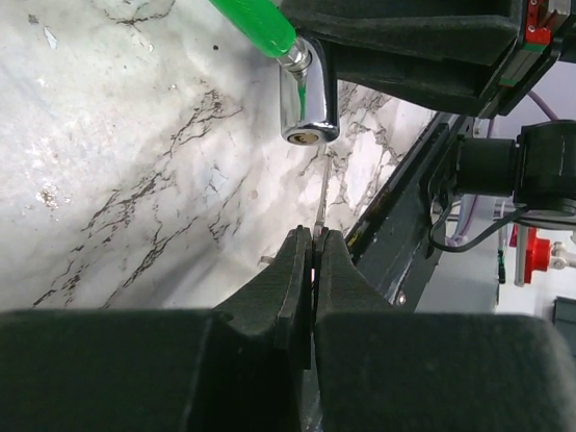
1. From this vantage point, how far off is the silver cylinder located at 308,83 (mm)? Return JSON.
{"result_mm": 142}
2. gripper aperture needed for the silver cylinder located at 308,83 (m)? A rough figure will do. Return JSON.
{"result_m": 0.02}
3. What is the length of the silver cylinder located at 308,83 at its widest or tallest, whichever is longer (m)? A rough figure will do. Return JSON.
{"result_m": 0.04}
